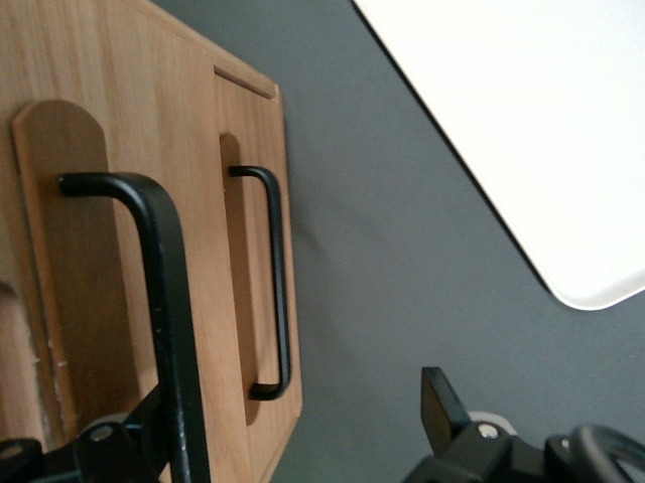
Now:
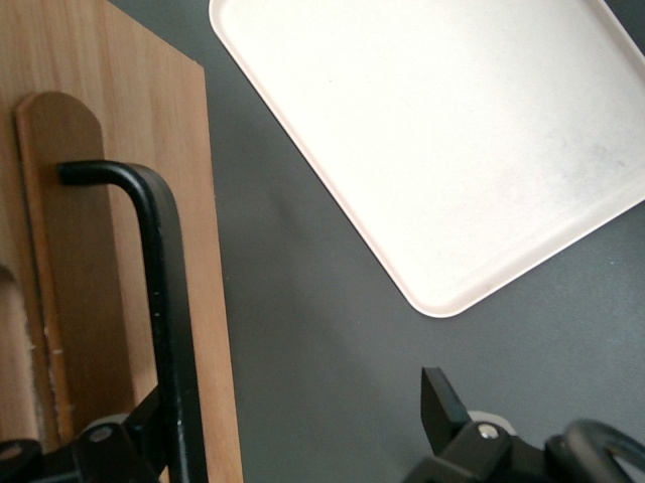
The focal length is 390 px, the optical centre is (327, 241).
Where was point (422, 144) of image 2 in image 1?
[578, 122]
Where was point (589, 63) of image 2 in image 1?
out of view
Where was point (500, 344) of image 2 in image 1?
out of view
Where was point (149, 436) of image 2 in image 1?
on the gripper
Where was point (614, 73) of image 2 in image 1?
out of view
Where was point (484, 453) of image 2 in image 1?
on the gripper
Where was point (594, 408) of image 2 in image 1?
out of view
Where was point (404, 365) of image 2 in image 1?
[535, 358]
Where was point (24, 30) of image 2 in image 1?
moved
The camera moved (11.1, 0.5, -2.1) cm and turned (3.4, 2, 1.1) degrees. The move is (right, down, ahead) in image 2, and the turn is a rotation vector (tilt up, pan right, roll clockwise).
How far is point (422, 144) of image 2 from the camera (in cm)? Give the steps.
Match in image 1: (578, 122)
Lens distortion: small
With the camera's turn undone = (578, 122) rotated by (-3.4, -2, -1.1) degrees = (553, 145)
Disparity in x = 553 - 422 = 131 px
Pixels from centre = 553 - 327 = 226 px
Depth = (focal length * move right - pixels from centre * move ahead) / disparity = (390 * 11.1 - 226 * (-2.1)) / 131 = (4329 - (-474.6)) / 131 = 4803.6 / 131 = 36.7 cm
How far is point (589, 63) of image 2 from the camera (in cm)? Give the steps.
Match in image 1: out of view, so can't triangulate
Depth: about 32.7 cm
